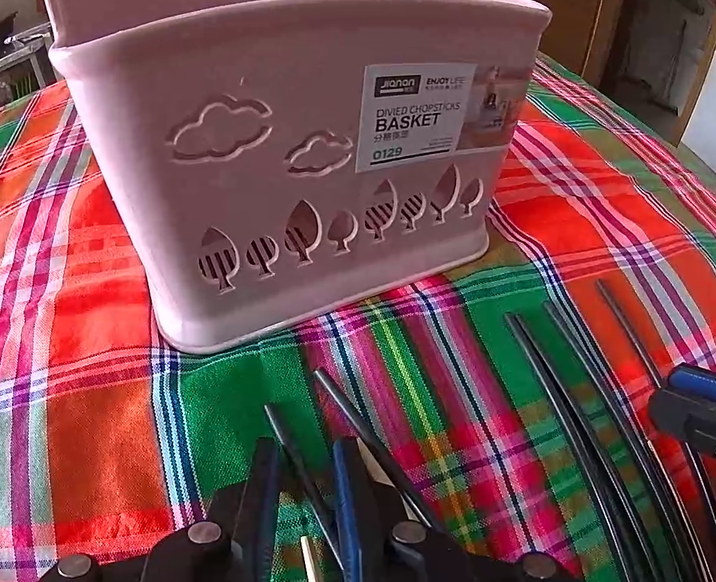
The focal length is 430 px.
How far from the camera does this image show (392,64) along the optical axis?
101 millimetres

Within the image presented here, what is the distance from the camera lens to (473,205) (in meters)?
0.165

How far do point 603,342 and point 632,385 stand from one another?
22 millimetres

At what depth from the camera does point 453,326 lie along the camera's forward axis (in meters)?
0.157

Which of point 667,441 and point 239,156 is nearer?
point 239,156

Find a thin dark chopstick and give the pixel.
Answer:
(289, 442)

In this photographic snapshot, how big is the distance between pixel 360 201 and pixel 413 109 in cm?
3.5

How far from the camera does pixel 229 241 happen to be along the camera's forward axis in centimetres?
12.1

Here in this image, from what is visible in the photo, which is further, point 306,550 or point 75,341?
point 75,341

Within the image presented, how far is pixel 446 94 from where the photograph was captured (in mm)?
117

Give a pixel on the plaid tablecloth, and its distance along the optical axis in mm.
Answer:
(2, 410), 113 mm

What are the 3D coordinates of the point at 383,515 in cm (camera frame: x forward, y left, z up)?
(8.0, -0.6, -4.6)

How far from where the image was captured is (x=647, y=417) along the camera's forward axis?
0.449 feet

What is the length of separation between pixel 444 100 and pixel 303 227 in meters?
0.059

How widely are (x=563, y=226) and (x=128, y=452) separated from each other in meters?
0.217

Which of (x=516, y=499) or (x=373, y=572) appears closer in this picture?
(x=373, y=572)

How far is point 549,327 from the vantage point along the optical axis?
16.0 cm

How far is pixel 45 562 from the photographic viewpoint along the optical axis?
8.5cm

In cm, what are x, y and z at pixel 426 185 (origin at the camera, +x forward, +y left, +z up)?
(14.4, -2.4, 3.7)
